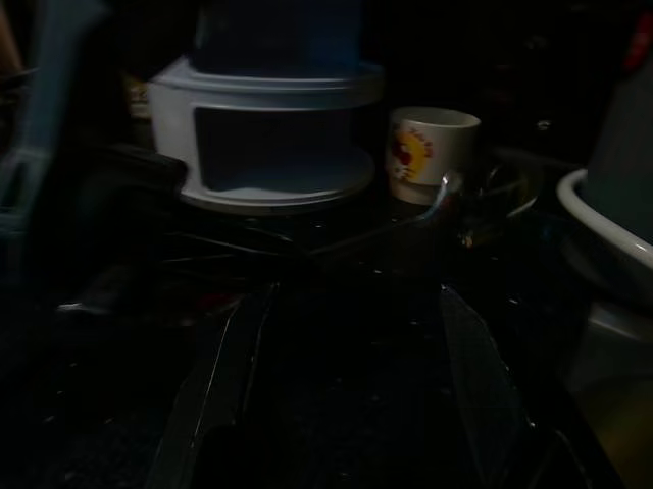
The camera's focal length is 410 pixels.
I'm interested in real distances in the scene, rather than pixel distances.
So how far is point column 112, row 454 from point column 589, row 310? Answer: My estimate is 28.3 cm.
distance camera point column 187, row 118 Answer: Roughly 34.3 cm.
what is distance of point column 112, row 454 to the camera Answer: Close to 16.8 cm.
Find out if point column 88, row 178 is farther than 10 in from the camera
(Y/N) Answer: N
